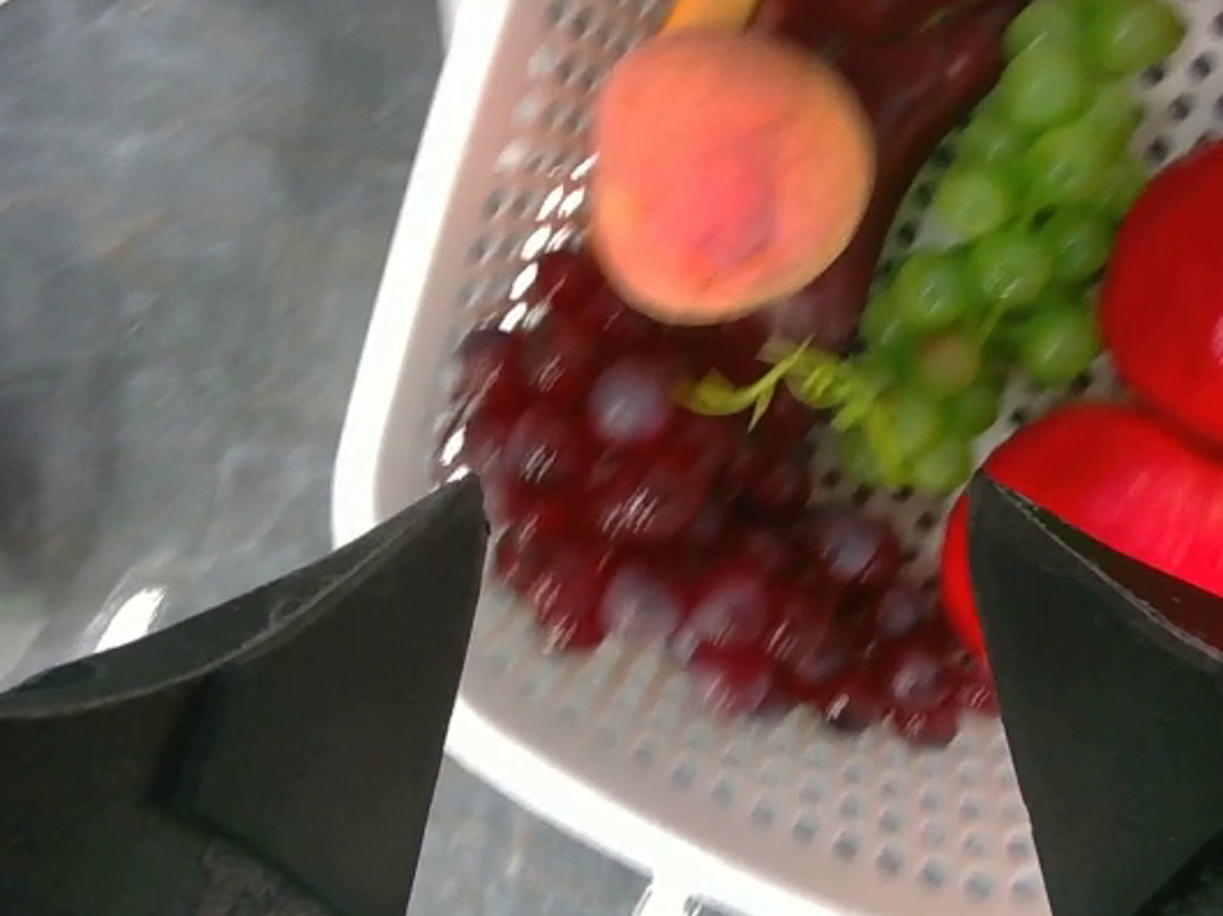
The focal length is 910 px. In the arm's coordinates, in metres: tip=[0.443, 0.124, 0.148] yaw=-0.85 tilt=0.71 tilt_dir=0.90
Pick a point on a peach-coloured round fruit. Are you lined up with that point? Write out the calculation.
Peach-coloured round fruit: pixel (734, 155)
Going straight down, the gripper lands at: (769, 413)
Error right in the image ≈ -0.002 m
Error up in the image ≈ 0.058 m
Image right, in the arm's axes = (cos(yaw), sin(yaw)) = (cos(-0.85), sin(-0.85)) = (0.660, -0.751)
Image up, in the arm's axes = (-sin(yaw), cos(yaw)) = (0.751, 0.660)
Move = error right * image right + error up * image up = -0.002 * (0.660, -0.751) + 0.058 * (0.751, 0.660) = (0.042, 0.040) m
Target = tip + move = (0.443, 0.124) + (0.042, 0.040) = (0.485, 0.164) m
Length of the move = sqrt(0.042^2 + 0.040^2) = 0.058 m
Lined up (within 0.02 m)? 0.058 >= 0.02, so no
